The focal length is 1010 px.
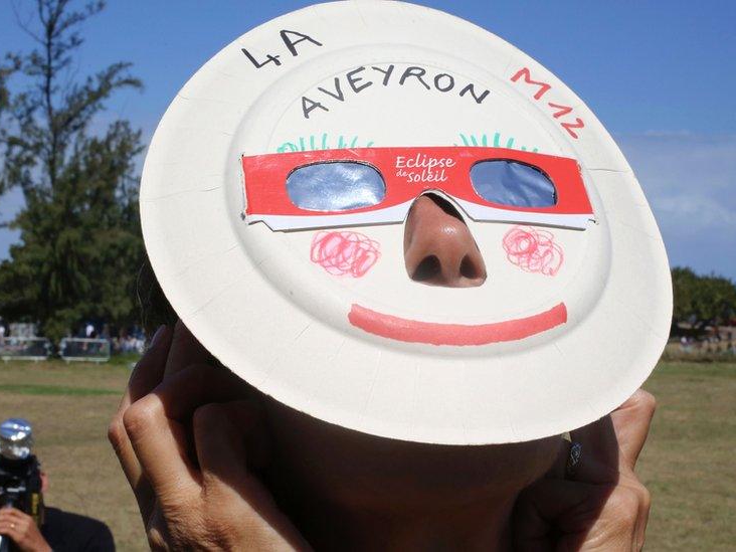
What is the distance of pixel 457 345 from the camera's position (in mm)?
1088

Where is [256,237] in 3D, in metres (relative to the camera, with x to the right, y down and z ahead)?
(-0.13, -0.04, 1.16)

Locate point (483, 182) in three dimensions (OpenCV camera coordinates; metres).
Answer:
(0.14, -0.12, 1.26)

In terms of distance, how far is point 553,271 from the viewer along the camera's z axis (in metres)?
1.21

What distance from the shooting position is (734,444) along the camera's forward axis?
16.8 metres

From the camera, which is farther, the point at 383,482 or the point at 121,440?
the point at 121,440

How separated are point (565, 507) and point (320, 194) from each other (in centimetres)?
56

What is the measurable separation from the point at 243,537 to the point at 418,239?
0.40 m

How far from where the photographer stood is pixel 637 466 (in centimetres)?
1372

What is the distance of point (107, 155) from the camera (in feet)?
144

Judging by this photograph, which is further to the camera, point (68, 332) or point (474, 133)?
point (68, 332)

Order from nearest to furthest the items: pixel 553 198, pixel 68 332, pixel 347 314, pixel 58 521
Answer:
1. pixel 347 314
2. pixel 553 198
3. pixel 58 521
4. pixel 68 332

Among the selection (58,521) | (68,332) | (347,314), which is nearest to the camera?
(347,314)

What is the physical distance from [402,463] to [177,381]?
327 mm

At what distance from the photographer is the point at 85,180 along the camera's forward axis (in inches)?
1713

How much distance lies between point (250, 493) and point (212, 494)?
0.04 meters

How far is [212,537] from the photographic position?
1184 millimetres

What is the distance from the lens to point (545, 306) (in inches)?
45.6

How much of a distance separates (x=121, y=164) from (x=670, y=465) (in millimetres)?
34832

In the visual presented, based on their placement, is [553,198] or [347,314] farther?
[553,198]

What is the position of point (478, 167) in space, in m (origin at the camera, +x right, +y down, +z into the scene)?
(0.14, -0.14, 1.27)

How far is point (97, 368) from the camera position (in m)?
35.2

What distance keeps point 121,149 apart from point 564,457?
44.9 m
